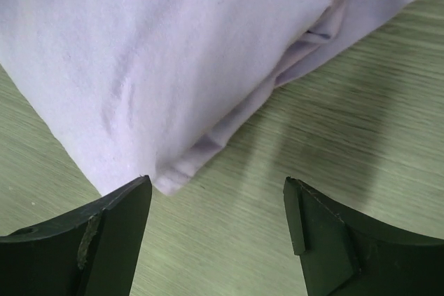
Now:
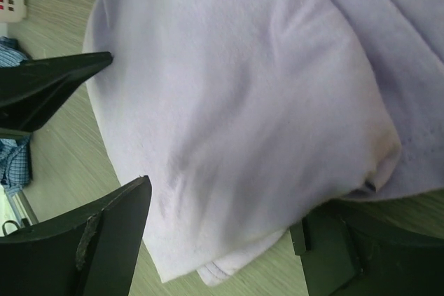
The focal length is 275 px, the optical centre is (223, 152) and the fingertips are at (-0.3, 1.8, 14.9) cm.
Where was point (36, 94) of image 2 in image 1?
out of view
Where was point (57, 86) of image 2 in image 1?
out of view
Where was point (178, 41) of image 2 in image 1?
out of view
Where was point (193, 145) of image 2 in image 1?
[139, 39]
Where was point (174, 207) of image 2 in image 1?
[123, 118]
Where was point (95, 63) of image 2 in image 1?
out of view
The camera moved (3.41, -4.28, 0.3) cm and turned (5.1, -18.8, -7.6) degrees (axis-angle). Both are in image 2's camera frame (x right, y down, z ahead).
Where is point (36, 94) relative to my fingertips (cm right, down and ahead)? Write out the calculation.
Same point in image 1: out of view, so can't triangulate
Depth by eye ≈ 17.1 cm
Right of the camera = (x − centre x) × depth ÷ focal length = (36 − 223) × 17.1 ÷ 275 = -11.6 cm
Down from the camera = (y − centre y) × depth ÷ focal length = (94 − 152) × 17.1 ÷ 275 = -3.6 cm
Offset = (right, down, depth) − fingertips = (-11.6, -3.6, 17.1) − (-0.3, 1.8, 14.9) = (-11.3, -5.4, 2.2) cm
Between the fingers? no
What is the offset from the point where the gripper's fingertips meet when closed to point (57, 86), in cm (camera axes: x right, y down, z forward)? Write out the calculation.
Same point in image 1: out of view, so can't triangulate
Depth by eye ≈ 17.6 cm
Right of the camera ≈ -10.8 cm
Down from the camera ≈ -4.3 cm
Offset = (right, down, depth) − fingertips = (-10.8, -4.3, 17.6) − (-0.3, 1.8, 14.9) = (-10.5, -6.1, 2.7) cm
Between the fingers? no
